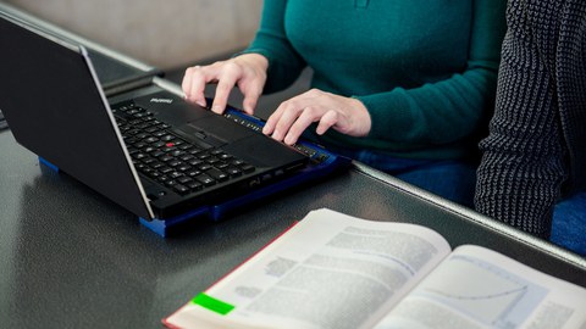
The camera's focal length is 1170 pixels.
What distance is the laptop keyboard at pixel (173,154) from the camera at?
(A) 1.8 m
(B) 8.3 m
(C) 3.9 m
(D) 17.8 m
A

